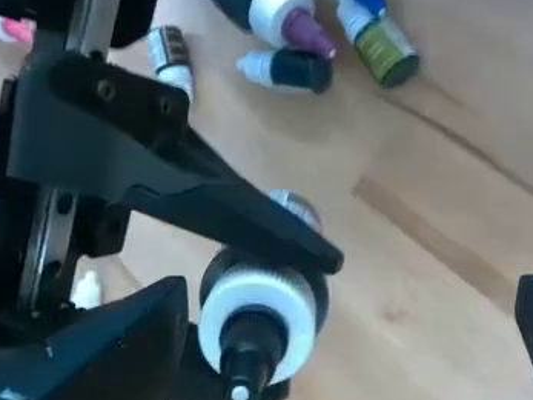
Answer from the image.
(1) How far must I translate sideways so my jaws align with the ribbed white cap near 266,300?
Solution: That's 22mm to the left.
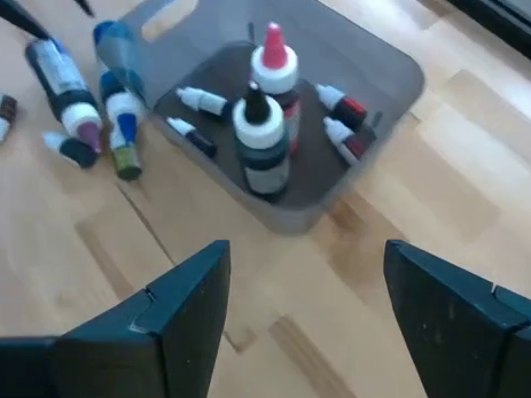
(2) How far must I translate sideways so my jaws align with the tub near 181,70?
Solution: That's 99mm to the left.
